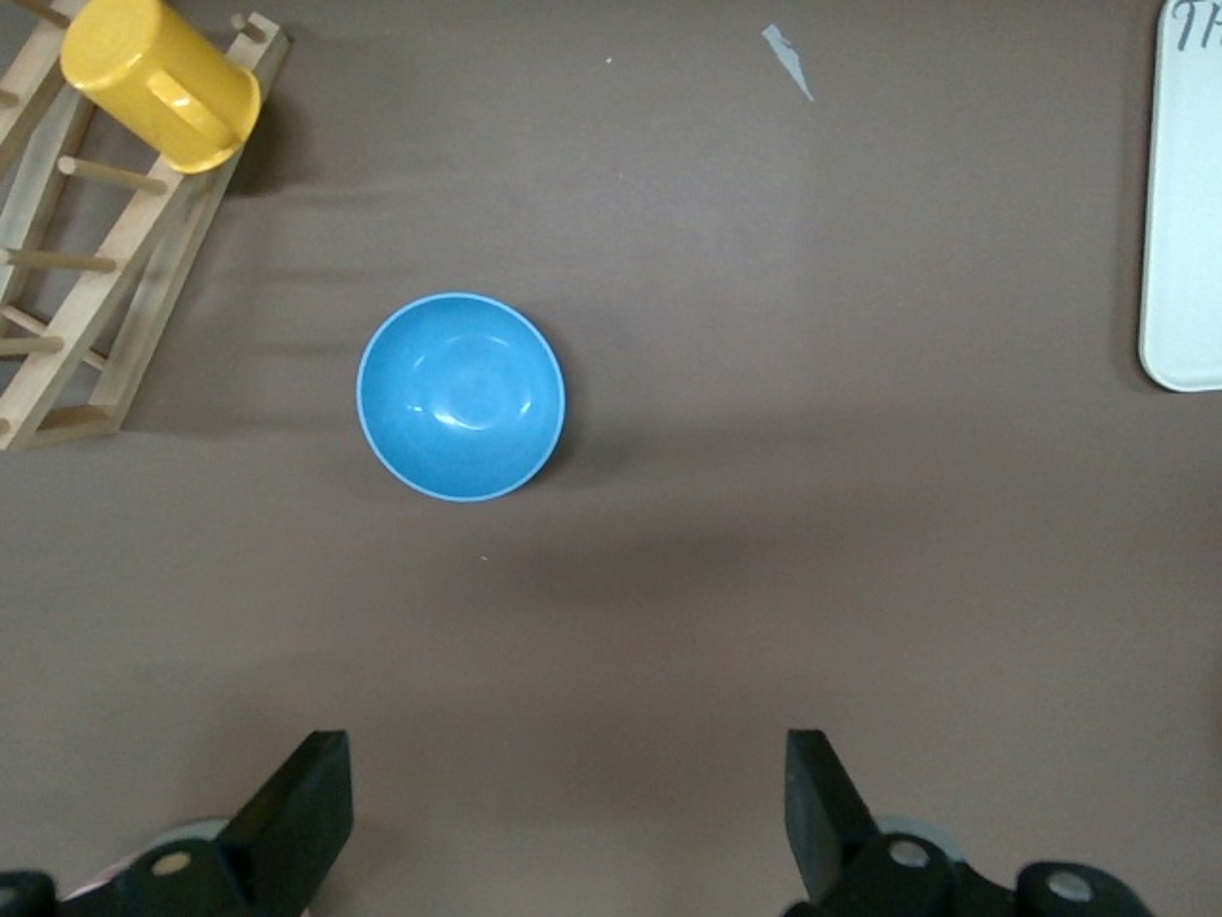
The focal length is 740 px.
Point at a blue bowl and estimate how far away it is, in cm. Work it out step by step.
Location: (459, 396)
Endpoints: (356, 397), (566, 397)
Size in pixels = 566 - 356 = 210 px
Actual size ≈ 13.5 cm
Depth = focal length × actual size / size in pixels = 740 × 13.5 / 210 = 47.6 cm
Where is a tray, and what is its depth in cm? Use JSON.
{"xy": [1188, 209], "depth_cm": 48.3}
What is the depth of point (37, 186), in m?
0.485
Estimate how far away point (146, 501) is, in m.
0.548
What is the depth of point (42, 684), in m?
0.581
